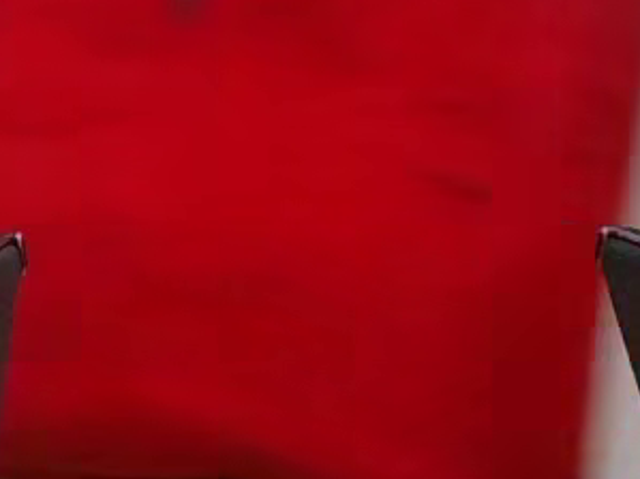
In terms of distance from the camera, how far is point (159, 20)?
225 mm

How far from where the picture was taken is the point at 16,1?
23.2 centimetres

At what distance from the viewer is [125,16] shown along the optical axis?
227mm

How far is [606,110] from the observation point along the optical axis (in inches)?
7.44
